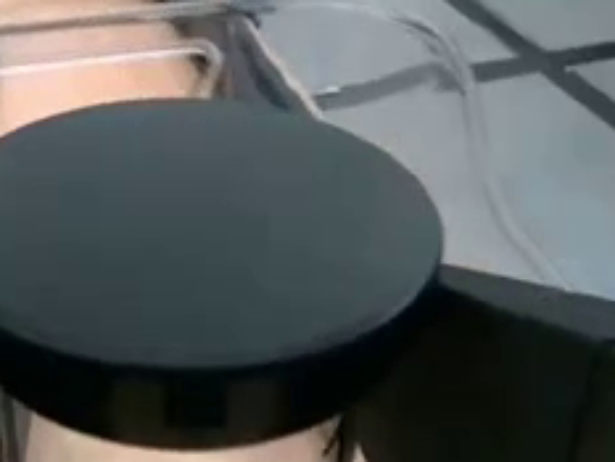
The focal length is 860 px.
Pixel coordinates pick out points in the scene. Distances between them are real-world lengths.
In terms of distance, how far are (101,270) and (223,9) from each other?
33.3 centimetres

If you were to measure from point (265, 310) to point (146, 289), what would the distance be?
0.034 feet

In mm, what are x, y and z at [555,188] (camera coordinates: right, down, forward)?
(445, -85, 1757)

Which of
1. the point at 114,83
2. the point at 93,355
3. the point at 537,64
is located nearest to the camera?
the point at 93,355

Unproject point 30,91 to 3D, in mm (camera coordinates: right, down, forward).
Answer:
(-118, -59, 351)

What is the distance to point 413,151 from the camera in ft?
5.849

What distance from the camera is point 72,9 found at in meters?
0.404

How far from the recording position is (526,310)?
7.9 centimetres

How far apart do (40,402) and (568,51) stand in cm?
222.5

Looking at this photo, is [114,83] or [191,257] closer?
[191,257]

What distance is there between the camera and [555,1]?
2.355m

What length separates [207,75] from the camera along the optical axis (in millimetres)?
372

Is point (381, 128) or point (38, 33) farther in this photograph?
point (381, 128)

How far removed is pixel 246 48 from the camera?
37.3 cm

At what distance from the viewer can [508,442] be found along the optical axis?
0.246ft

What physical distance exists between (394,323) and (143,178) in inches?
1.19

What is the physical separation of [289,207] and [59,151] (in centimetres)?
2.7

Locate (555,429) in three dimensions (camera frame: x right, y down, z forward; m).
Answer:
(0.017, 0.014, 0.069)

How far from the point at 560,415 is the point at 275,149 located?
4.1cm

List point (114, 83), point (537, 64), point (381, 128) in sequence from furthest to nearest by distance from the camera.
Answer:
point (537, 64) → point (381, 128) → point (114, 83)

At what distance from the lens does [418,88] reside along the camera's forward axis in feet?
6.455

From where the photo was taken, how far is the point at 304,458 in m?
0.083
